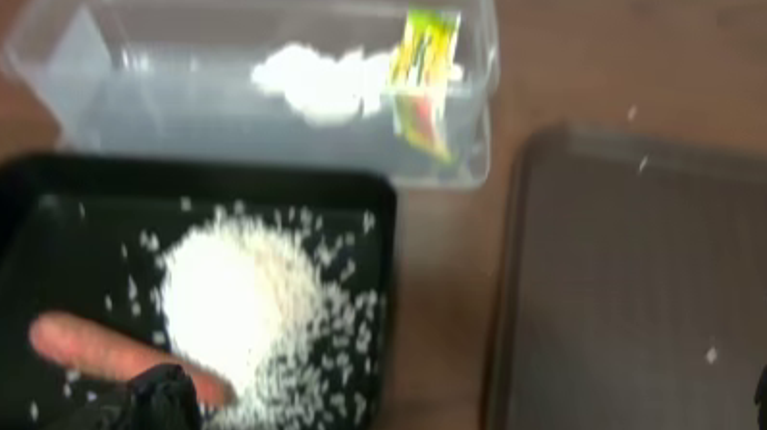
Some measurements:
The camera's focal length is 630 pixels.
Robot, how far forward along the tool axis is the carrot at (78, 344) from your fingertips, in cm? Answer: approximately 21.6 centimetres
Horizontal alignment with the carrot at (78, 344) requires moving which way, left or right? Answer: left
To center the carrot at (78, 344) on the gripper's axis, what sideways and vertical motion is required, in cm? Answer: left: 23.7 centimetres; down: 18.3 centimetres
